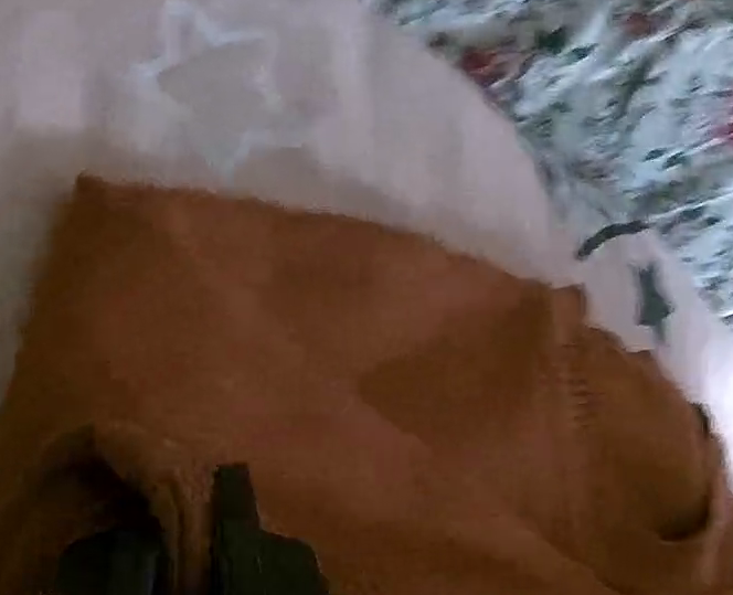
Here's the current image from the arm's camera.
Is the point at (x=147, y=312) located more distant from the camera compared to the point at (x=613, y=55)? no
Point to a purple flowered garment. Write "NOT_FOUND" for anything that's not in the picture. NOT_FOUND
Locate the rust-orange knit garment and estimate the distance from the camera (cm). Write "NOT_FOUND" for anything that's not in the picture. (x=310, y=362), 18 cm
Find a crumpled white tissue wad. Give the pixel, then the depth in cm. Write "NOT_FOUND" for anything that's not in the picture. NOT_FOUND
